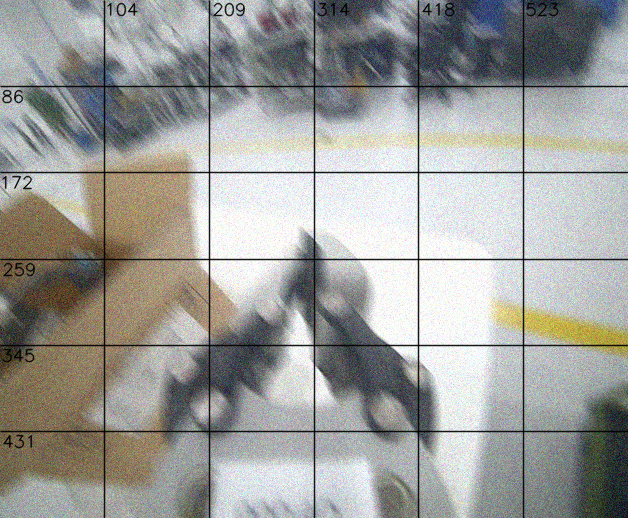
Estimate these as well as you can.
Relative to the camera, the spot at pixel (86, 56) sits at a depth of 3.9 m.
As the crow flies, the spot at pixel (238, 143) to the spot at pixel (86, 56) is 3.9 m.
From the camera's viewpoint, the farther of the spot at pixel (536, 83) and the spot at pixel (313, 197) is the spot at pixel (536, 83).
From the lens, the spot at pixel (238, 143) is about 3.1 m away.
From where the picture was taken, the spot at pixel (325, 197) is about 1.8 m away.
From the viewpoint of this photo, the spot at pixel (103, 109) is 4.2 m away.
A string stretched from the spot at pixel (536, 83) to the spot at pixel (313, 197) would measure 2.8 m.
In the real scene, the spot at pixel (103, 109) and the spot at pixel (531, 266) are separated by 6.4 m, point to point.
